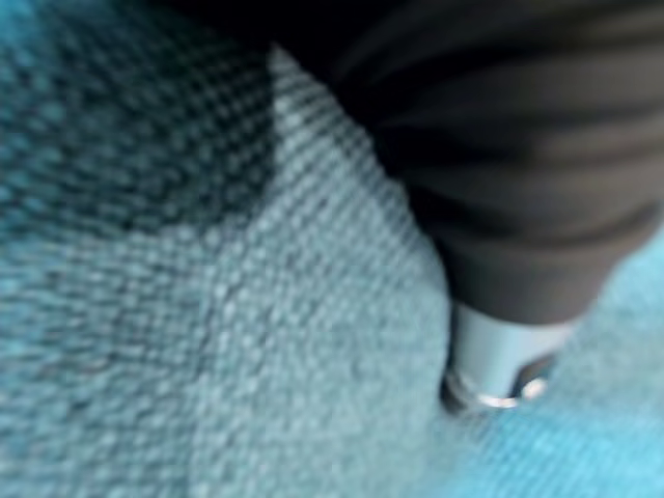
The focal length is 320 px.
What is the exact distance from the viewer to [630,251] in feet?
0.213

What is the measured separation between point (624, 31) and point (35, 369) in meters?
0.089

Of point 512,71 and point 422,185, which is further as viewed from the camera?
point 422,185

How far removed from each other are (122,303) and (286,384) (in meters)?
0.033

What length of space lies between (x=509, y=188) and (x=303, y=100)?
0.042m

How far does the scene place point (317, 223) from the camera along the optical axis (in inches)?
2.66

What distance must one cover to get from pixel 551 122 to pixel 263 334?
59 mm

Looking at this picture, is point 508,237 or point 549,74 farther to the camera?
point 508,237

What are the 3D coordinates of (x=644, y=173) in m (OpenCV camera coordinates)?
(0.051, -0.016, 0.054)

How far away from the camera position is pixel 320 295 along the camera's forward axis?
0.226 feet

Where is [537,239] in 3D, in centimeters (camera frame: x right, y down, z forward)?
(3.9, -0.6, 6.4)

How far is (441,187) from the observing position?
0.213ft

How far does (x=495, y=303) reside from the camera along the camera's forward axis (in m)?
0.080

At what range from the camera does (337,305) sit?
0.232 ft

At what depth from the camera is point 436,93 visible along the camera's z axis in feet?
0.173

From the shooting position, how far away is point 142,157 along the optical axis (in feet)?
0.162

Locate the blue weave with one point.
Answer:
[208,310]

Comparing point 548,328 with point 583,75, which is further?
point 548,328
